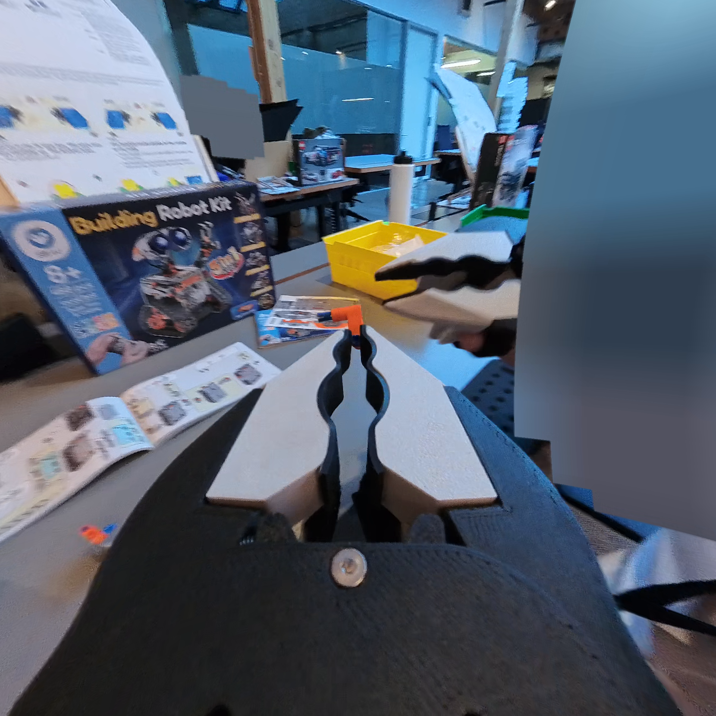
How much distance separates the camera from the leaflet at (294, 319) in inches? 22.7 inches
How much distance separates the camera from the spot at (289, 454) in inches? 2.9 inches
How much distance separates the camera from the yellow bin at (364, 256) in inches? 24.1 inches
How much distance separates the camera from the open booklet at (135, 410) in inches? 15.4 inches
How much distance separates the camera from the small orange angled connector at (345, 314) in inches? 6.2 inches
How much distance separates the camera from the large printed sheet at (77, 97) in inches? 17.0 inches
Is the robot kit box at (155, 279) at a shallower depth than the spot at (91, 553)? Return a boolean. false
